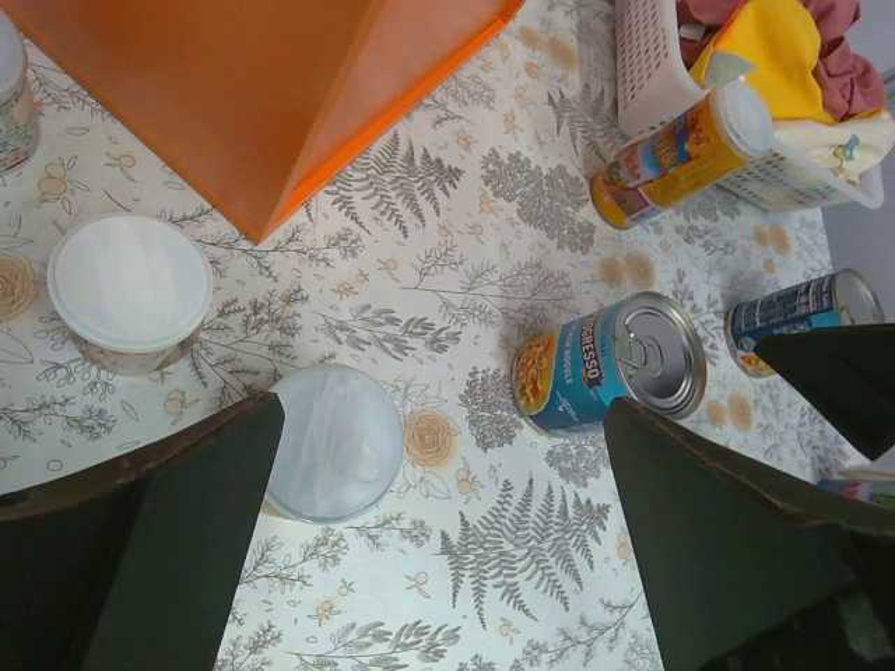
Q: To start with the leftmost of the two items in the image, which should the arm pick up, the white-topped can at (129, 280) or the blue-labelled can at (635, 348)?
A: the white-topped can
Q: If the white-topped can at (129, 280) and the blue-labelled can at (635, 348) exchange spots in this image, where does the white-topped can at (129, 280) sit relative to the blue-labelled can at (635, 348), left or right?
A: right
